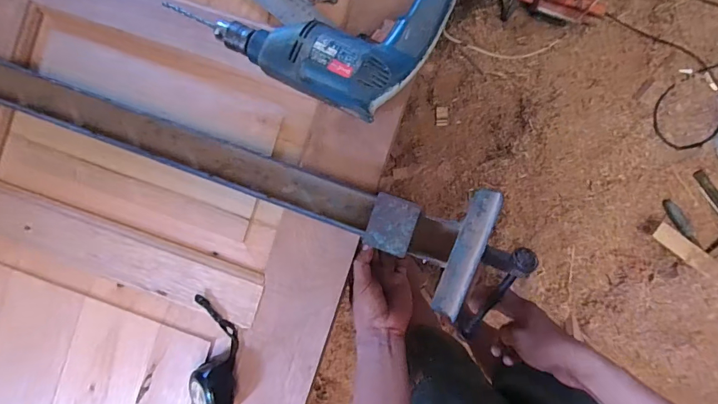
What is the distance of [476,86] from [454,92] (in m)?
0.074

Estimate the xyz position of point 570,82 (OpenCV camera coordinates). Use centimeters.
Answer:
(67.5, -37.9, 120.9)

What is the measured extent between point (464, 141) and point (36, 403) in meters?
1.156

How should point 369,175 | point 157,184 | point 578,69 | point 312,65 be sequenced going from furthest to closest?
point 578,69 > point 157,184 > point 369,175 > point 312,65

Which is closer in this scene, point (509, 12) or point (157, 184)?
point (157, 184)

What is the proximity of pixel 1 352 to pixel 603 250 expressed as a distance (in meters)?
1.421

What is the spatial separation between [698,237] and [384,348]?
1.279 metres

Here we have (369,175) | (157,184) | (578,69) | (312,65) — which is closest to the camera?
(312,65)

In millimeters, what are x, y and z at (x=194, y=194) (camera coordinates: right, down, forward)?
(-208, -11, 530)

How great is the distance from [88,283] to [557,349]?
1.977ft

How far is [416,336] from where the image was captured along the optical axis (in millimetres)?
782

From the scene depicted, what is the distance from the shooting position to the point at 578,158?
122.6cm

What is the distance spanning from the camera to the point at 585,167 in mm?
1226

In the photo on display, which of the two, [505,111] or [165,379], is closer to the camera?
[165,379]

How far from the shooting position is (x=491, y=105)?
1.266 m

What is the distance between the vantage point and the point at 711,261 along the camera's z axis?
115.8cm

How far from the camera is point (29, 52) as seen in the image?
56.3 centimetres

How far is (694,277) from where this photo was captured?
118.8cm

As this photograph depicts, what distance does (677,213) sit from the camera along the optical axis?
1.213 m

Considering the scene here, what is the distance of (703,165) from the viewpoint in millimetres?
1213

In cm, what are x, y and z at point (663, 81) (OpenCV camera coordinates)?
(98.0, -38.6, 119.9)

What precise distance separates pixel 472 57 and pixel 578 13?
322mm

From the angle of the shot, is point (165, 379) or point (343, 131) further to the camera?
point (165, 379)
